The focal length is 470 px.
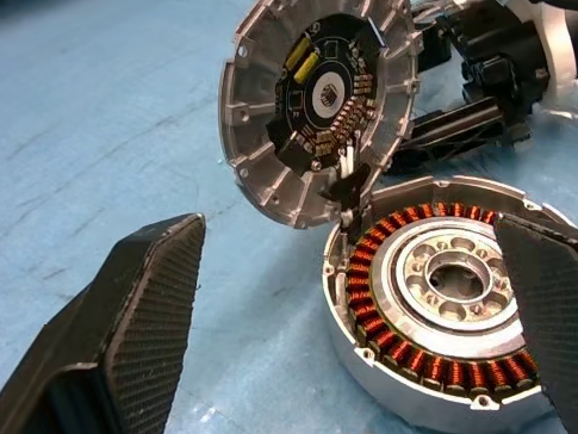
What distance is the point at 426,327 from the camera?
144 mm

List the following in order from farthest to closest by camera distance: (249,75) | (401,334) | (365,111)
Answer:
(365,111) > (401,334) > (249,75)

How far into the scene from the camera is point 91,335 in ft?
0.21

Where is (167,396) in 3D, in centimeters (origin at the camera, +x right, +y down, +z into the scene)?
(-2.1, 3.0, 8.1)

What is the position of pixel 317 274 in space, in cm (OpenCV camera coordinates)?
(1.1, 2.4, 19.6)

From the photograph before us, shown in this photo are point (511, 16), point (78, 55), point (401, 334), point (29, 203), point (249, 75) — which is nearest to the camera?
point (249, 75)

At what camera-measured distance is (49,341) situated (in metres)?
0.06

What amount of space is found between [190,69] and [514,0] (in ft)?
0.70

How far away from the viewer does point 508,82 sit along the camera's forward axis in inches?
8.35

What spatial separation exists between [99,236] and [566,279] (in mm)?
199

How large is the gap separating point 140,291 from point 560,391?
7.2 centimetres

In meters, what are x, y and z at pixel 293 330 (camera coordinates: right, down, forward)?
(0.002, 0.043, 0.178)

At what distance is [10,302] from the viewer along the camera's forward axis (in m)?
0.20

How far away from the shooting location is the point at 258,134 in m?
0.13

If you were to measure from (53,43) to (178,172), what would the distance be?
22.3 cm

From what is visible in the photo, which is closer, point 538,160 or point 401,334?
point 401,334

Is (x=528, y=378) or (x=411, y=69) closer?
(x=528, y=378)

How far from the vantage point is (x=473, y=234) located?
167mm

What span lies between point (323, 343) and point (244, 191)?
7.0 cm

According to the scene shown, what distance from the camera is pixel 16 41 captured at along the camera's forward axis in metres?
0.39

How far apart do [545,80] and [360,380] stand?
0.16m

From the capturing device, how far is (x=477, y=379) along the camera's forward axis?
0.13 meters

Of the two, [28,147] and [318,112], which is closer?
[318,112]
